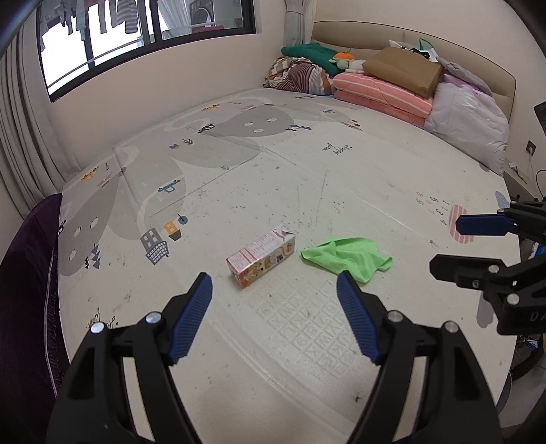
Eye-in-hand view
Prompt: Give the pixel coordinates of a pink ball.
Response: I can't spot any pink ball.

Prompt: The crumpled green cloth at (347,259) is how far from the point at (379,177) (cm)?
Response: Between the point at (379,177) and the crumpled green cloth at (347,259), the distance is 30.4 cm.

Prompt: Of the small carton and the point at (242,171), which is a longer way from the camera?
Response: Of the two, the small carton and the point at (242,171), the farther is the point at (242,171).

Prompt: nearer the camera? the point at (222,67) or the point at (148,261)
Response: Comparing the point at (222,67) and the point at (148,261), the smaller distance from the camera belongs to the point at (148,261).

